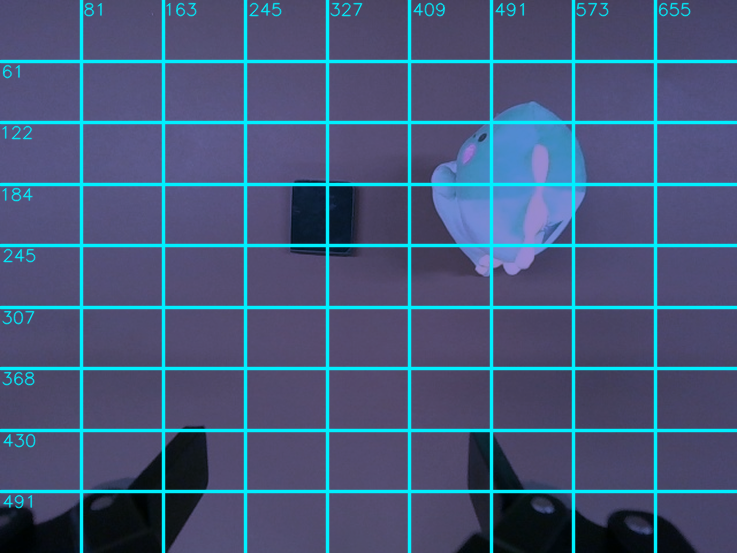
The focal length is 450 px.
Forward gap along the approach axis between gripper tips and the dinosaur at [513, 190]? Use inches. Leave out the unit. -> 7.4
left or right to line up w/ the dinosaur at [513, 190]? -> right
